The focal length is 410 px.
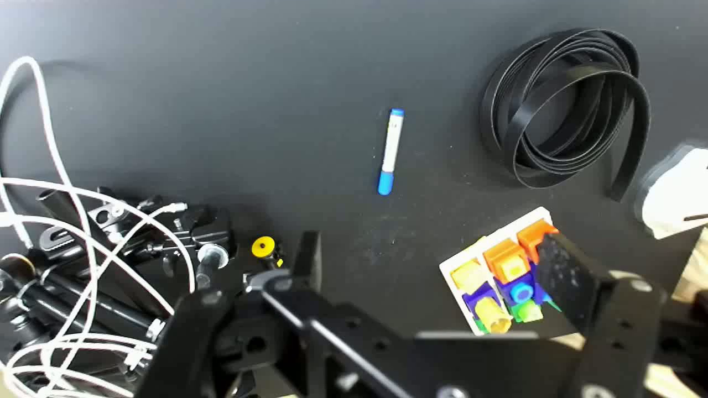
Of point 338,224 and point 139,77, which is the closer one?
point 139,77

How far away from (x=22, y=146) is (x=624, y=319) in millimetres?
604

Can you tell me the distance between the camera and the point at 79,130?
486 millimetres

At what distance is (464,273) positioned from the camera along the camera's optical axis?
0.718 metres

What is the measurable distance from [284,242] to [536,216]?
17.30 inches

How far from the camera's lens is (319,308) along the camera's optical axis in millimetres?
100

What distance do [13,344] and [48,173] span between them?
248mm

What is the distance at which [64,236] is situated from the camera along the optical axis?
1.605 ft

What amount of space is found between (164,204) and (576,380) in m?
0.566

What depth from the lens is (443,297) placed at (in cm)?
76.3

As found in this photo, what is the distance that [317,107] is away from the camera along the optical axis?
54.2 cm

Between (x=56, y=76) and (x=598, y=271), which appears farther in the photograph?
(x=56, y=76)

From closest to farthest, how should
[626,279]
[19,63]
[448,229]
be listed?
[626,279]
[19,63]
[448,229]

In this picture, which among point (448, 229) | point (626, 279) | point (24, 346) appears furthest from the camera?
point (448, 229)

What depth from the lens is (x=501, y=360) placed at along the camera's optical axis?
8.9 cm

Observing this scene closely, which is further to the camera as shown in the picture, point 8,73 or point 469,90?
point 469,90

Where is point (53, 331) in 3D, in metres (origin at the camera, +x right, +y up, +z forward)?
(-0.381, -0.165, 0.512)

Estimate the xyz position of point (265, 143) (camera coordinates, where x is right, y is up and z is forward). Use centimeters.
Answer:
(-12.3, 7.7, 54.8)

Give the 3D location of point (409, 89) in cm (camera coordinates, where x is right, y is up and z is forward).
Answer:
(7.3, 15.4, 56.1)

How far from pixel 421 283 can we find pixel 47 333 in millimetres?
552

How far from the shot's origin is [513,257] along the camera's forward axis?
2.256 feet

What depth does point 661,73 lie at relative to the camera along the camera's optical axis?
64.9 cm

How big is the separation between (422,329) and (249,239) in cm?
39.5
